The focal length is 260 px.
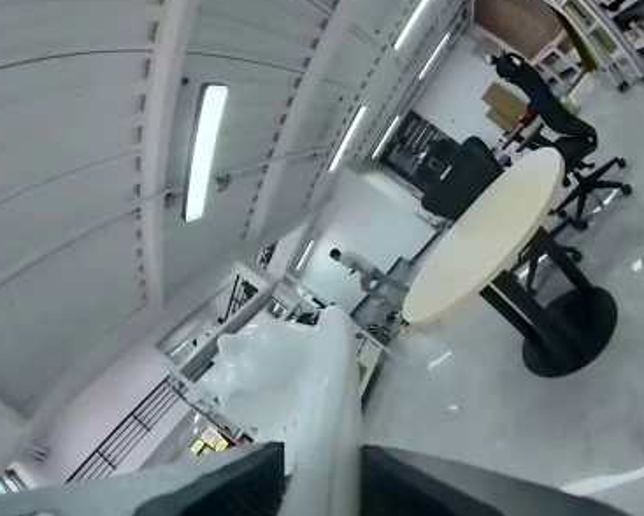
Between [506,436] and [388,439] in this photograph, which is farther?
[388,439]

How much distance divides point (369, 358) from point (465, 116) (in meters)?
5.860

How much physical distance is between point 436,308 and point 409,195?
489.7cm

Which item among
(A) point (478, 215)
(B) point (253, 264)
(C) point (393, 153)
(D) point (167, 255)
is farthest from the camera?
(C) point (393, 153)

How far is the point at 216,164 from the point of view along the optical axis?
2.572m

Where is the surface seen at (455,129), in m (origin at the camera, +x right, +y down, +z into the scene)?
(2.980, -3.044, 5.671)

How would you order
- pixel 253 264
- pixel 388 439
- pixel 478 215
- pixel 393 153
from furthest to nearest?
pixel 393 153, pixel 253 264, pixel 388 439, pixel 478 215

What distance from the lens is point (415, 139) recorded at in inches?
217.60

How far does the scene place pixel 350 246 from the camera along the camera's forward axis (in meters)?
5.506

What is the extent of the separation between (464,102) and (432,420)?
6.681m

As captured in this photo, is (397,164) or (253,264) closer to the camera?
(253,264)

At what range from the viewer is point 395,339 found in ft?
11.126

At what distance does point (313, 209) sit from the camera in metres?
5.281

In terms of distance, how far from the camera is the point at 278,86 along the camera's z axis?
2606 mm

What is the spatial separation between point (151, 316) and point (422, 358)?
2926 mm

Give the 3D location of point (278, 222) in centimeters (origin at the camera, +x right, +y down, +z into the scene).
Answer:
(-77.2, -64.8, 476.5)

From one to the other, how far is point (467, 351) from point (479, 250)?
1161mm

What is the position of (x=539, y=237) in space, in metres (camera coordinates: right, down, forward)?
(0.906, -0.125, 0.955)

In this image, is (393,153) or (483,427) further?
(393,153)

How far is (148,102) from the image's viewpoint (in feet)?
4.837

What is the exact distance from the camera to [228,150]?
2.615 meters

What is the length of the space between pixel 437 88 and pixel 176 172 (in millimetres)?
6024

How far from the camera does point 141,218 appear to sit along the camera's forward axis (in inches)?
79.82
